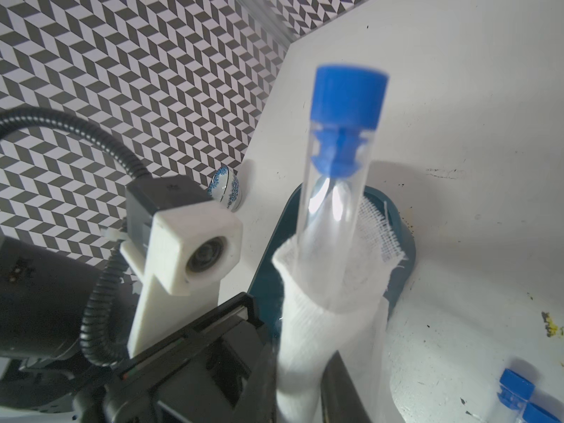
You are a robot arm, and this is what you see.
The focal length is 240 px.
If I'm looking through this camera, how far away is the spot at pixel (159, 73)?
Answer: The camera is 54.0 cm from the spot at pixel (159, 73).
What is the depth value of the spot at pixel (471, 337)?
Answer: Roughly 18.3 cm.
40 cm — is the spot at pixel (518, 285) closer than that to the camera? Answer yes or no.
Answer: yes
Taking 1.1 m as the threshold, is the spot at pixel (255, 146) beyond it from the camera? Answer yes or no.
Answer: no
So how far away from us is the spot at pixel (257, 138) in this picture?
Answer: It's roughly 59.7 cm from the lens.
